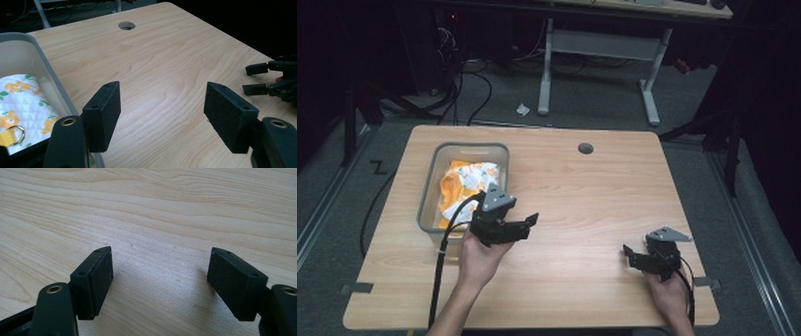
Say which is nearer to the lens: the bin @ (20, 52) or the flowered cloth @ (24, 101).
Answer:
Going with the flowered cloth.
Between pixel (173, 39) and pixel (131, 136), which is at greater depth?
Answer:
Pixel (173, 39) sits farther back.
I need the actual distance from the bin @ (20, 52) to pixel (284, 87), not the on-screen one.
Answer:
approx 0.445 metres
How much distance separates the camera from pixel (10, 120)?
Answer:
The depth is 0.205 metres.
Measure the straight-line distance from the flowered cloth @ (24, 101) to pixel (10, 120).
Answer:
~0.031 metres
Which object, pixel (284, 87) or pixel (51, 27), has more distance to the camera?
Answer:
pixel (51, 27)
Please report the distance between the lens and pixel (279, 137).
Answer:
Approximately 0.055 metres.
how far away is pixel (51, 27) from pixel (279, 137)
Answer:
Roughly 1.911 metres in a straight line.
